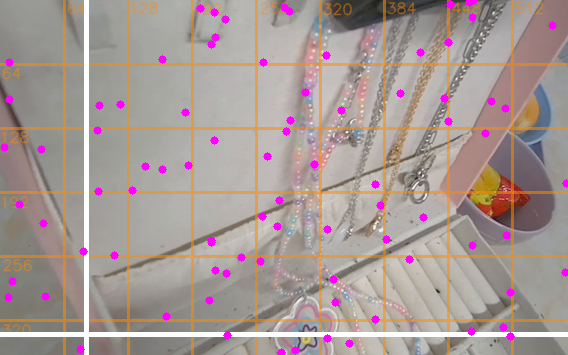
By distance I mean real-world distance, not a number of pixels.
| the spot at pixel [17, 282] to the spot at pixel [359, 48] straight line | 24.6 cm |
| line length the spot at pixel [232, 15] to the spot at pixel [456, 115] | 15.3 cm |
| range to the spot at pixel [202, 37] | 10.1 cm |
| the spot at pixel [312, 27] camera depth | 11.7 cm |
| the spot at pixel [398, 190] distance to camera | 22.8 cm |
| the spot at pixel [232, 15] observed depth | 10.1 cm |
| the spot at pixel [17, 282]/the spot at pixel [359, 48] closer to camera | The spot at pixel [359, 48] |
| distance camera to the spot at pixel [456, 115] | 20.6 cm |
